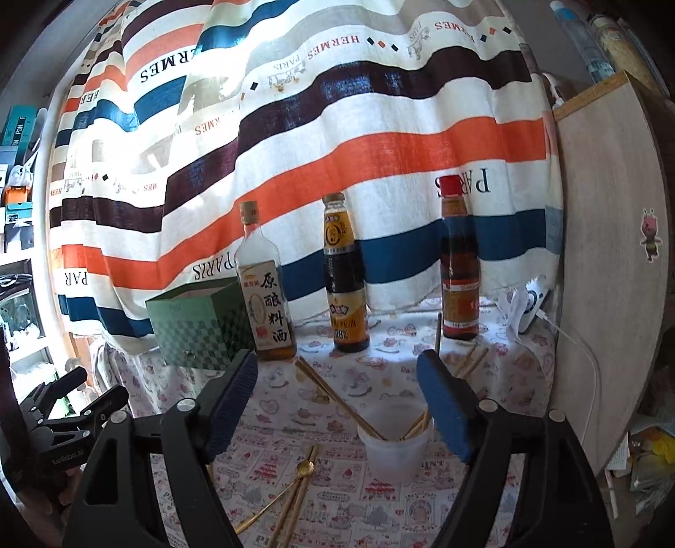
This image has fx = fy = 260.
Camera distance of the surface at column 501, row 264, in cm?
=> ~31.4 cm
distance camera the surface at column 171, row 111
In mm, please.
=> ~356 mm
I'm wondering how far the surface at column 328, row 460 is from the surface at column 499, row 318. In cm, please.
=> ~38.1 cm
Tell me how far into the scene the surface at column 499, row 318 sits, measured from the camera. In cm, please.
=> ~40.5 cm
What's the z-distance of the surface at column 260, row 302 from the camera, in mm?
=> ~381 mm
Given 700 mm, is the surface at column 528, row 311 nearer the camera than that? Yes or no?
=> yes
